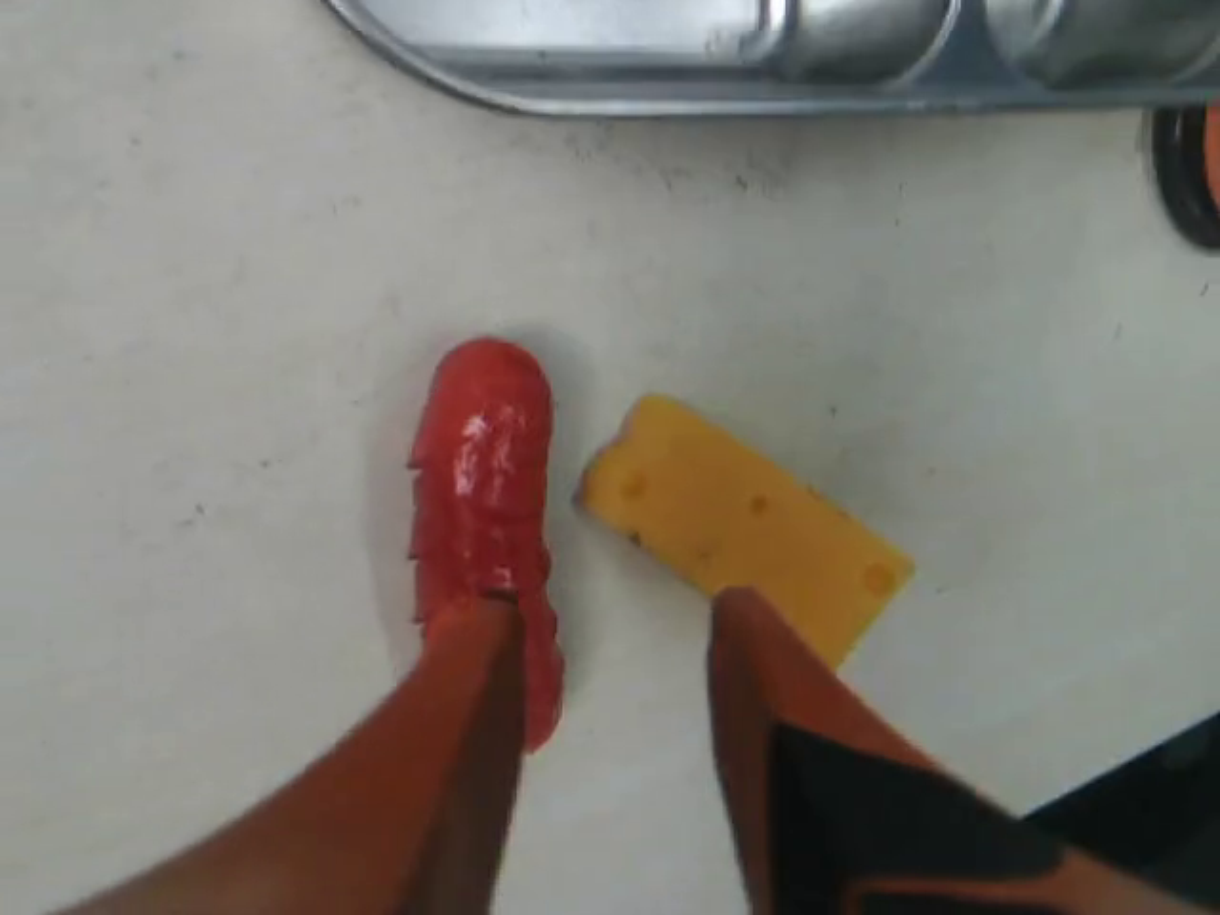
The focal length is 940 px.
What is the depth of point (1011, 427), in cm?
27.4
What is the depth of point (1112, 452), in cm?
29.5
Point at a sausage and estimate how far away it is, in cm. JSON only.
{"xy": [487, 477], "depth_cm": 18.6}
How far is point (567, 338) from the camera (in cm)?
21.0
